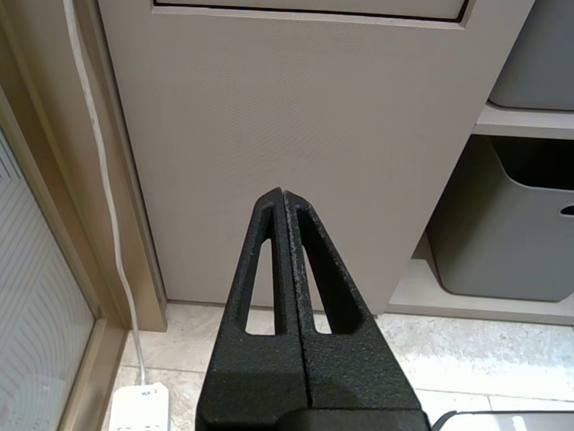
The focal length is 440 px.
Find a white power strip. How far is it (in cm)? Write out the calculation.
Pixel: (140, 422)
Opposite edges: (110, 414), (168, 414)
Apparent size = 168 - 110 = 58 px
True size ≈ 9.6 cm
Depth = focal length × true size / apparent size = 440 × 9.6 / 58 = 72.8 cm
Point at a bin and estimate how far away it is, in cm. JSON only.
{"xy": [551, 202], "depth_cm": 60.8}
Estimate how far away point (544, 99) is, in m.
0.50
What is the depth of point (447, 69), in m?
0.45
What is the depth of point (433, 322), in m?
0.84
